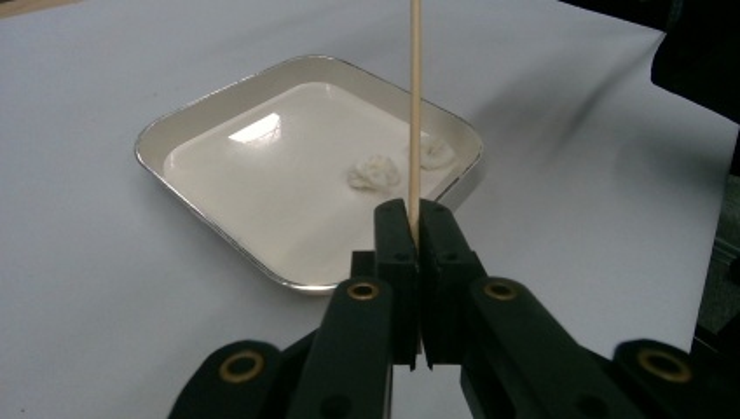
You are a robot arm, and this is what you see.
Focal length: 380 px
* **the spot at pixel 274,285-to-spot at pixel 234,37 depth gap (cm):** 15.1
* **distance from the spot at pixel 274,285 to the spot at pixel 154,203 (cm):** 8.2
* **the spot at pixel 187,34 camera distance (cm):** 31.8
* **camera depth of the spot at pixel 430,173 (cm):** 22.2
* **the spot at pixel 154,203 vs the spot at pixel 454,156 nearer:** spot at pixel 154,203
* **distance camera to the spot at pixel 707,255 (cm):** 19.9
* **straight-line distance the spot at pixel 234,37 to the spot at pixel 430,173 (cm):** 21.9
